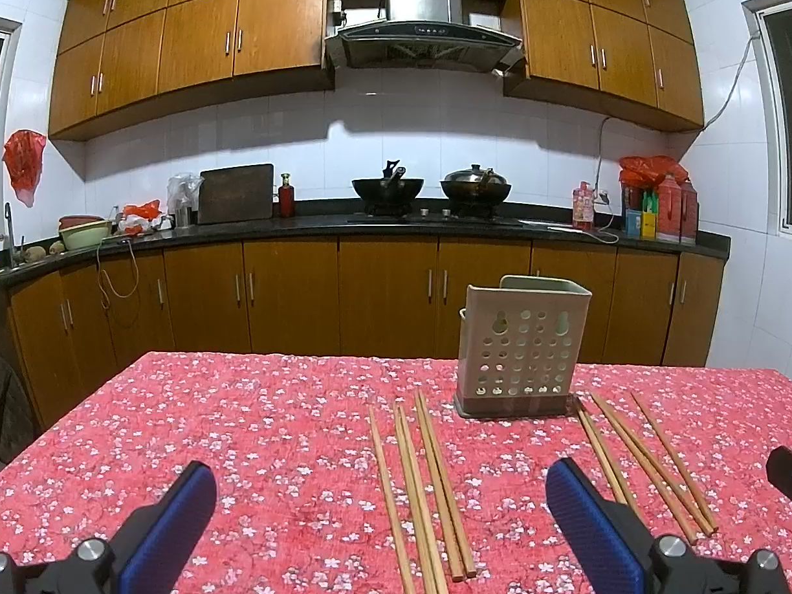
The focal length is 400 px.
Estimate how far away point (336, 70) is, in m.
1.687
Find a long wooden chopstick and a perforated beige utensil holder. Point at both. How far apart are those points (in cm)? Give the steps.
Long wooden chopstick: at (440, 462), depth ≈ 34.4 cm
Perforated beige utensil holder: at (523, 327), depth ≈ 38.7 cm
Gap across the image ≈ 15.3 cm
Depth gap = 38.7 − 34.4 = 4.3 cm
Distance = √(gap across the image² + depth gap²) = √(15.3² + 4.3²) = 15.9 cm
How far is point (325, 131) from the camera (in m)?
1.813
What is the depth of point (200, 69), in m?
1.345
